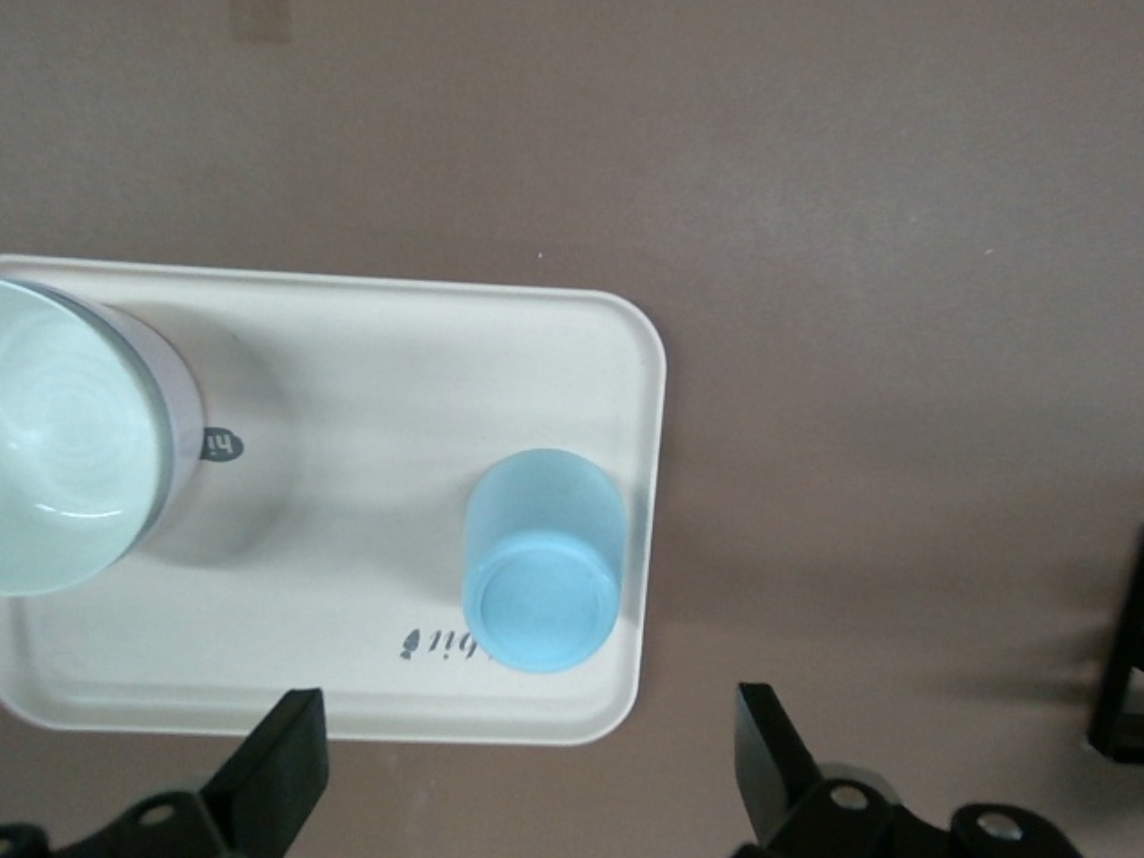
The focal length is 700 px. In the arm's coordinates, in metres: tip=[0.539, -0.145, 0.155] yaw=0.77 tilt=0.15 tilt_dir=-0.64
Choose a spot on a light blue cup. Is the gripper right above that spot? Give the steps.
Light blue cup: pixel (546, 522)
Where the gripper would land: (541, 562)
Error right in the image ~ 0.001 m
Error up in the image ~ 0.010 m
Image right, in the arm's axes = (cos(yaw), sin(yaw)) = (cos(0.77), sin(0.77)) = (0.718, 0.696)
Image up, in the arm's axes = (-sin(yaw), cos(yaw)) = (-0.696, 0.718)
Move = error right * image right + error up * image up = 0.001 * (0.718, 0.696) + 0.010 * (-0.696, 0.718) = (-0.006, 0.008) m
Goal = tip + move = (0.539, -0.145) + (-0.006, 0.008) = (0.533, -0.137) m
Length of the move = sqrt((-0.006)**2 + 0.008**2) = 0.010 m
Lined up (within 0.02 m)? 0.010 < 0.02, so yes
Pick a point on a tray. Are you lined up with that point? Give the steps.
Tray: pixel (363, 397)
Where the gripper would land: (541, 562)
Error right in the image ~ -0.080 m
Error up in the image ~ 0.045 m
Image right, in the arm's axes = (cos(yaw), sin(yaw)) = (cos(0.77), sin(0.77)) = (0.718, 0.696)
Image up, in the arm's axes = (-sin(yaw), cos(yaw)) = (-0.696, 0.718)
Move = error right * image right + error up * image up = -0.080 * (0.718, 0.696) + 0.045 * (-0.696, 0.718) = (-0.089, -0.023) m
Goal = tip + move = (0.539, -0.145) + (-0.089, -0.023) = (0.450, -0.168) m
Length of the move = sqrt((-0.089)**2 + (-0.023)**2) = 0.092 m
Lined up (within 0.02 m)? 0.092 >= 0.02, so no
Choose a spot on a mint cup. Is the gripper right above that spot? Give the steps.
Mint cup: pixel (100, 406)
Where the gripper would land: (541, 562)
Error right in the image ~ -0.182 m
Error up in the image ~ 0.049 m
Image right, in the arm's axes = (cos(yaw), sin(yaw)) = (cos(0.77), sin(0.77)) = (0.718, 0.696)
Image up, in the arm's axes = (-sin(yaw), cos(yaw)) = (-0.696, 0.718)
Move = error right * image right + error up * image up = -0.182 * (0.718, 0.696) + 0.049 * (-0.696, 0.718) = (-0.165, -0.091) m
Goal = tip + move = (0.539, -0.145) + (-0.165, -0.091) = (0.374, -0.236) m
Length of the move = sqrt((-0.165)**2 + (-0.091)**2) = 0.188 m
Lined up (within 0.02 m)? 0.188 >= 0.02, so no
